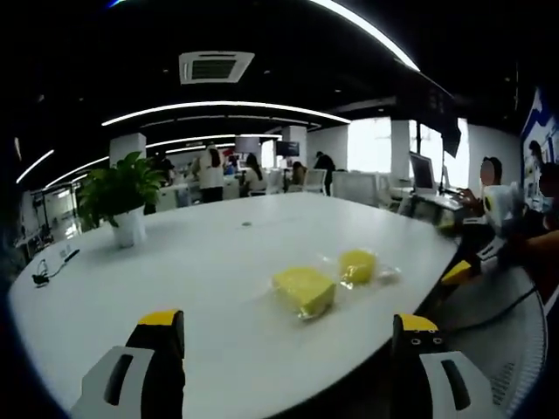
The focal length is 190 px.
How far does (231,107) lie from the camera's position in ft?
13.13

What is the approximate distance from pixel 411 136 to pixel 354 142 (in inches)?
73.96

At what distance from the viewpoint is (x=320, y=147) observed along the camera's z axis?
6.04 meters

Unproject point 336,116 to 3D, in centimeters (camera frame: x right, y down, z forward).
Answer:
(138.9, -324.9, 454.3)

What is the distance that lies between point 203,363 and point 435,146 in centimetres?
521.3

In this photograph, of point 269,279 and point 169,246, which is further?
point 169,246

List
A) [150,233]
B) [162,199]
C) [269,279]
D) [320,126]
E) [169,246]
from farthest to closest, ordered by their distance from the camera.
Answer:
[320,126] > [162,199] > [150,233] > [169,246] > [269,279]

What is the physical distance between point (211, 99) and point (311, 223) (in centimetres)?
398.7

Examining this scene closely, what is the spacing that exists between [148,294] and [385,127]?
5.71 meters

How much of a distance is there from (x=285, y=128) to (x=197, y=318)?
6.91 m

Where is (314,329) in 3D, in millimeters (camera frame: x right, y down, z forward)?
(37, 145, 235)

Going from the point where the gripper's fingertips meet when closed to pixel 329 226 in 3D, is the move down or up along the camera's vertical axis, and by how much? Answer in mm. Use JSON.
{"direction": "up", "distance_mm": 56}

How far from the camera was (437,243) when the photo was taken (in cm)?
47.6

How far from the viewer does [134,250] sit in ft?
1.47

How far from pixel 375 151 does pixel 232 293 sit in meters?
5.51

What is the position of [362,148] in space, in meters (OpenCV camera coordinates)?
(2.215, -2.378, 4.863)

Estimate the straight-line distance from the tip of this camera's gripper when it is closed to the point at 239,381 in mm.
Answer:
138

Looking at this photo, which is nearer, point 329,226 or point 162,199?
point 329,226

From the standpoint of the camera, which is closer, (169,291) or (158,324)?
(158,324)

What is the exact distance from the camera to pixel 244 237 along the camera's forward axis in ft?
1.85

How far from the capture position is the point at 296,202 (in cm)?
107.0

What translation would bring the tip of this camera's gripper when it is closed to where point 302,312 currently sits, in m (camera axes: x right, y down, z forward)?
(0.022, 0.067, 0.117)

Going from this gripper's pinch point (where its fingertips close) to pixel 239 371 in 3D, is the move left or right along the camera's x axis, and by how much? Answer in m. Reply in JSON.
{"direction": "left", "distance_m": 0.056}

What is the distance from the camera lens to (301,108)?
3.98 m

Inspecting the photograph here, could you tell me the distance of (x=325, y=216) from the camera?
77.4 centimetres

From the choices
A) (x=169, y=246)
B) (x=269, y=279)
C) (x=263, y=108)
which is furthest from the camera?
(x=263, y=108)

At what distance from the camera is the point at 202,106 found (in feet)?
11.64
